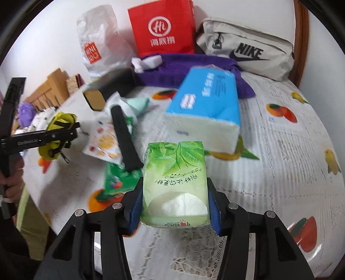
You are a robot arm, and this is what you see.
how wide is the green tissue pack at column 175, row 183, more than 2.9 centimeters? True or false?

True

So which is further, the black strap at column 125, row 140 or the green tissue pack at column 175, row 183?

The black strap

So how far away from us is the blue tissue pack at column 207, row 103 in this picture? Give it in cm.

14.5 centimeters

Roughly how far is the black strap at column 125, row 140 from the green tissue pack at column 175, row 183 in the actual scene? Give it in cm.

11.3 centimeters

